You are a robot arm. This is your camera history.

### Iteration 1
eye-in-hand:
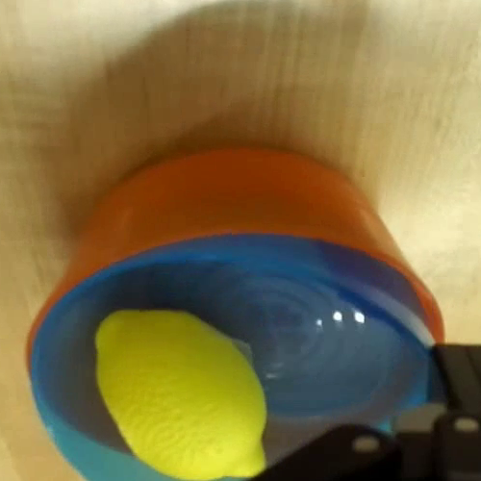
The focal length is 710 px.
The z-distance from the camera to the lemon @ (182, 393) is 0.183 m.

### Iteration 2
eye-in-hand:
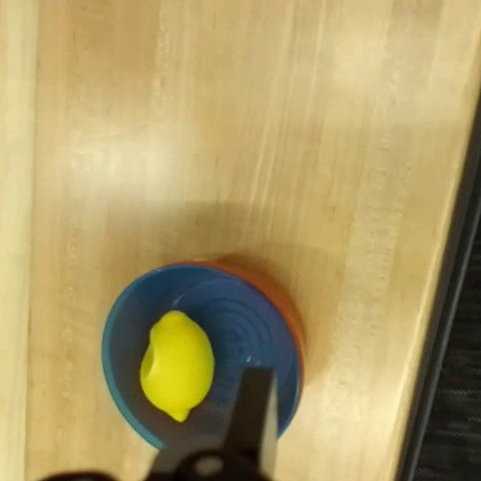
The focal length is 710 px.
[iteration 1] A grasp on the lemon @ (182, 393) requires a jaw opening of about 0.043 m.
